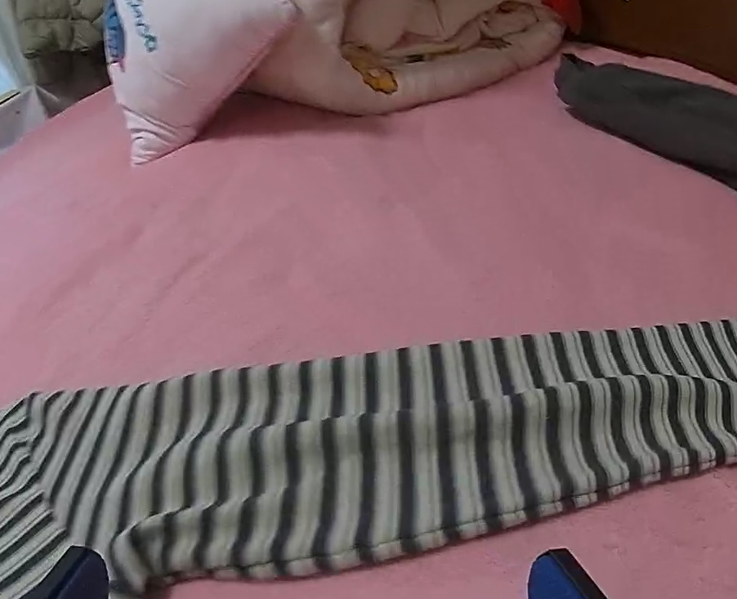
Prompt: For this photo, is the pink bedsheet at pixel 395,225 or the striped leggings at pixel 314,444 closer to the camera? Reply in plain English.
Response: Of the pink bedsheet at pixel 395,225 and the striped leggings at pixel 314,444, the lower depth value goes to the striped leggings.

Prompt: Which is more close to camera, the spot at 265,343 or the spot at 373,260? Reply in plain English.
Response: Of the spot at 373,260 and the spot at 265,343, the one nearer the lens is the spot at 265,343.

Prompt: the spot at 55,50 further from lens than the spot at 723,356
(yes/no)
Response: yes

